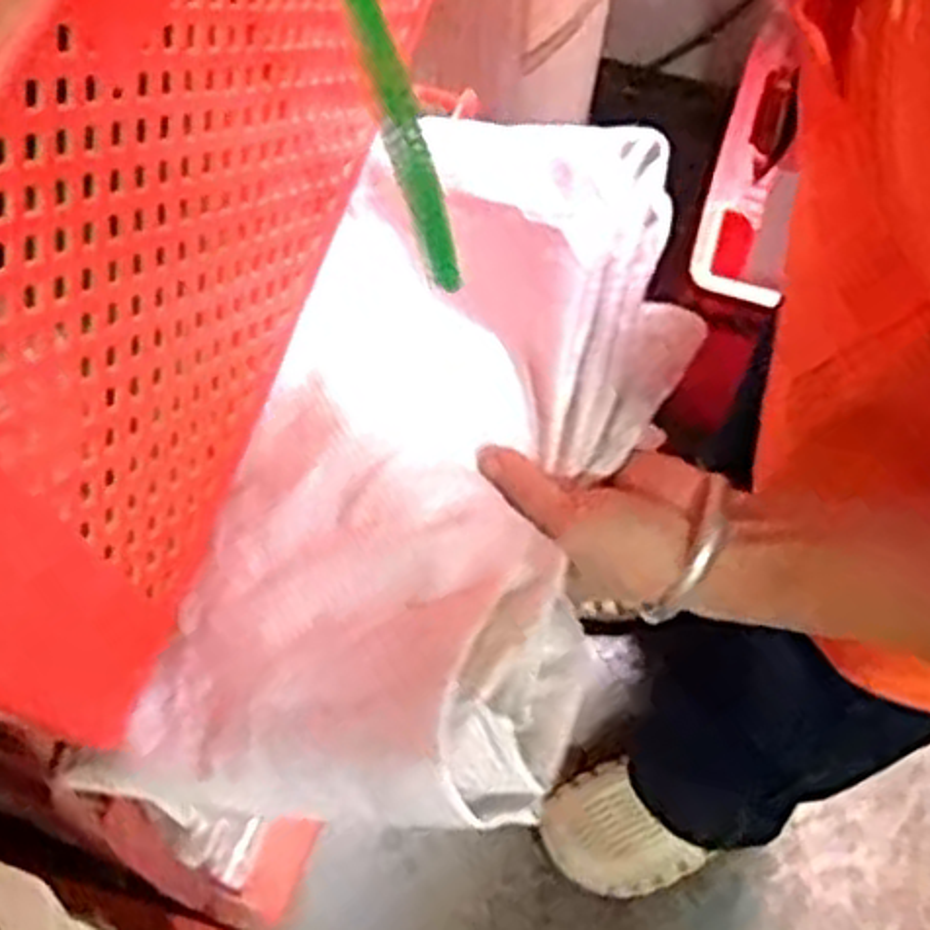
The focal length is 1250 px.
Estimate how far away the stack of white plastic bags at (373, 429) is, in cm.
54.3
